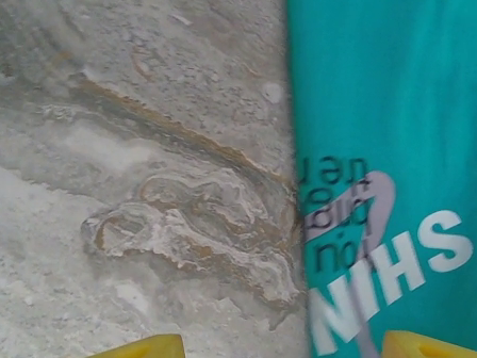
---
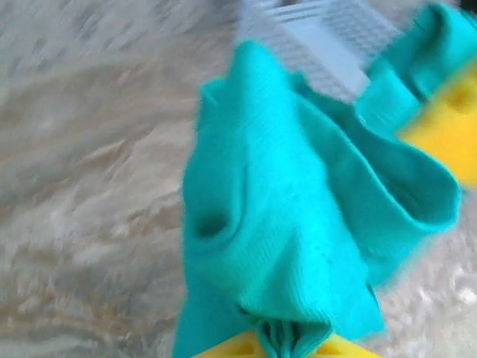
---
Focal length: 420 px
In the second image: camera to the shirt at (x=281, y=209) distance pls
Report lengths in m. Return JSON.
{"answer_m": 0.070}

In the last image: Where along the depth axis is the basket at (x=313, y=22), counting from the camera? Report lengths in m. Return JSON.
{"answer_m": 0.754}

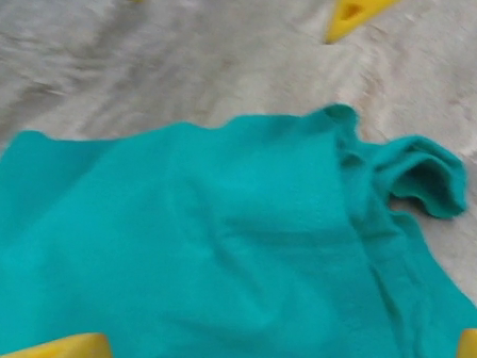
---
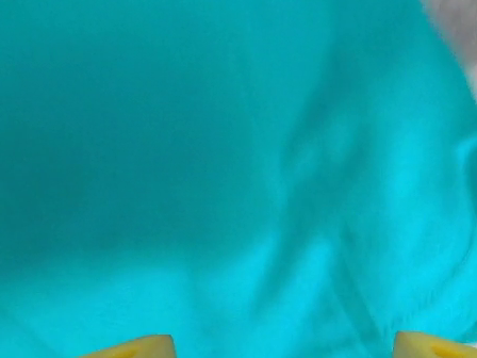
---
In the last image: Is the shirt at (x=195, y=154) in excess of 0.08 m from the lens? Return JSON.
{"answer": true}

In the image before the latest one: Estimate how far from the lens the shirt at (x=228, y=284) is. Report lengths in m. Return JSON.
{"answer_m": 0.179}

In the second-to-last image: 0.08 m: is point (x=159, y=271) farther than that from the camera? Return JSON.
{"answer": true}

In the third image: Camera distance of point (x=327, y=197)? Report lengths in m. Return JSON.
{"answer_m": 0.157}

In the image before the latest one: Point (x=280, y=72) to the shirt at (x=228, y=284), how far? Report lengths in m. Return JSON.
{"answer_m": 0.181}

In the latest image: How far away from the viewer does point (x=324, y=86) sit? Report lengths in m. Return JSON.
{"answer_m": 0.173}

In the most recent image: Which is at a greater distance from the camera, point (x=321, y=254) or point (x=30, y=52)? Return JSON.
{"answer": "point (x=321, y=254)"}

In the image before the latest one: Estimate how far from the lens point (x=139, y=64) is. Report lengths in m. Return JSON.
{"answer_m": 0.354}

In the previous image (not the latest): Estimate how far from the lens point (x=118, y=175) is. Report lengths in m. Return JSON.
{"answer_m": 0.233}

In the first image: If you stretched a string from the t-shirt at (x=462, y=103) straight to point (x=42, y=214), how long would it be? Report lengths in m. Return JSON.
{"answer_m": 0.228}

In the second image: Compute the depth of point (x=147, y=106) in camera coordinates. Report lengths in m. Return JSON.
{"answer_m": 0.494}

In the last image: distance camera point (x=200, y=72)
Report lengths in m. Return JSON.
{"answer_m": 0.161}

